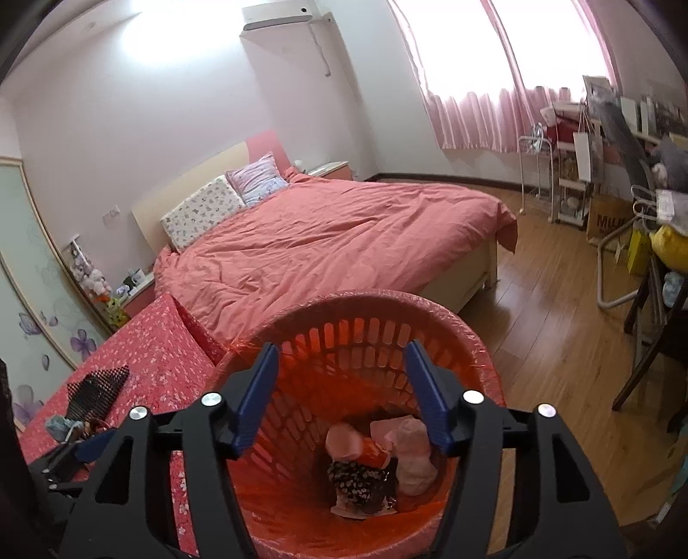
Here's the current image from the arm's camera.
Along the viewing direction, how far away is the spot at pixel (218, 131) in metres? Roughly is fine. Leave out the unit.
1.8
farther from camera: the basket at (473, 340) or the spot at pixel (551, 215)?
spot at pixel (551, 215)
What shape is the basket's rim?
The basket's rim is round.
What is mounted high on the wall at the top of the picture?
It is a white air conditioner.
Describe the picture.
A black gripper is over a red plastic basket with a few items inside, in a bedroom with a pink-covered bed, pink curtains, a wooden floor and a cluttered area on the right.
